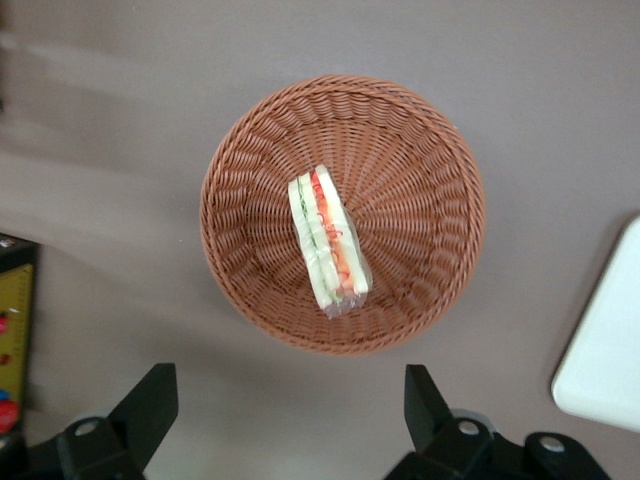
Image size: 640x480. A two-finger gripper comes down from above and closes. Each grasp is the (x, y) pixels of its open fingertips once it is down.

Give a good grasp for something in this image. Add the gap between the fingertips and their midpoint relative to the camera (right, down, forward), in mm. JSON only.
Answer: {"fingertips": [[301, 280], [368, 245]], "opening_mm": 71, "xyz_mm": [11, 17, 361]}

